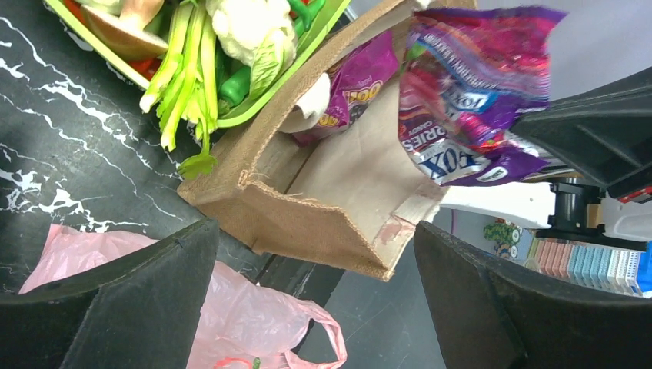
Tell me whether the green tray at 245,111 is left or right of the purple packet at 365,68 in the image. Answer: left
Is the cauliflower at 250,21 to be moved right or left in the image to line up with the gripper, which stays still? Answer: right
can you tell me if the cauliflower at 250,21 is down or up from the green tray at 245,111 in the picture? Answer: up
